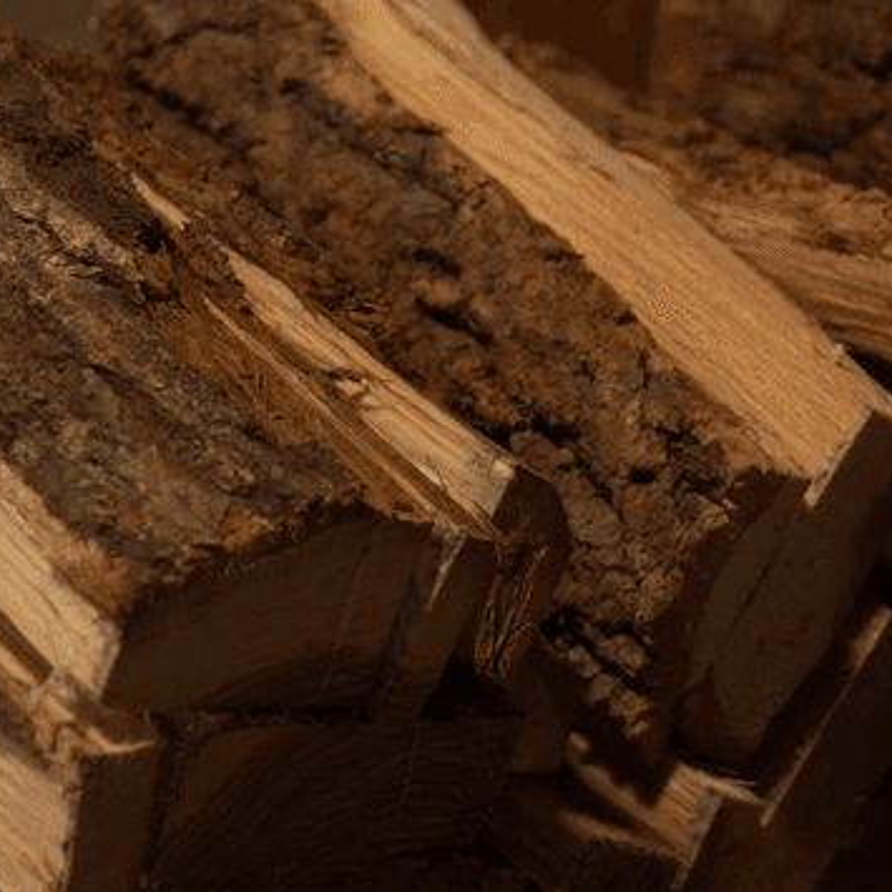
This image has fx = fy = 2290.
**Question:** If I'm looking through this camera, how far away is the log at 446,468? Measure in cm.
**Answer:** around 75.9 centimeters

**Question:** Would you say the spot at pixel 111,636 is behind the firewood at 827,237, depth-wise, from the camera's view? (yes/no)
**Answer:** no

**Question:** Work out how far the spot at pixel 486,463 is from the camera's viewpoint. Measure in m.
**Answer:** around 0.755 meters

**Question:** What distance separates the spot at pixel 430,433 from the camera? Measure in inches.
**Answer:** around 30.2 inches

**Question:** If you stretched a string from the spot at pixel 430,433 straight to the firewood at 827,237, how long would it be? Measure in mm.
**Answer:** around 235 millimeters

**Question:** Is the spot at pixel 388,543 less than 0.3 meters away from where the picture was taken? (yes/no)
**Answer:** no

